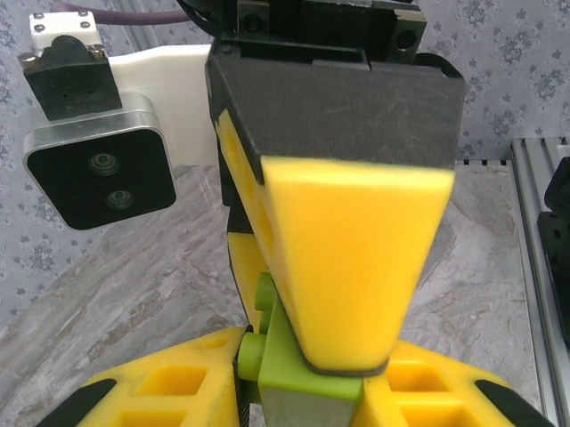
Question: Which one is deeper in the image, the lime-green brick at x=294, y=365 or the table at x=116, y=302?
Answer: Looks like the table.

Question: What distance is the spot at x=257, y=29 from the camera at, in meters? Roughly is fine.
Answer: Close to 0.10 meters.

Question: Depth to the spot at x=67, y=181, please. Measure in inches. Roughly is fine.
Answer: I'd say 4 inches.

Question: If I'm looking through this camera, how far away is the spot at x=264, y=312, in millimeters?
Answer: The spot at x=264, y=312 sits about 81 millimeters away.

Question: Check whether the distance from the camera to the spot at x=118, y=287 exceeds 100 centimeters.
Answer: no

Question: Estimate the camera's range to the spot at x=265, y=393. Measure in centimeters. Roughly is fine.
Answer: The depth is 6 centimeters.

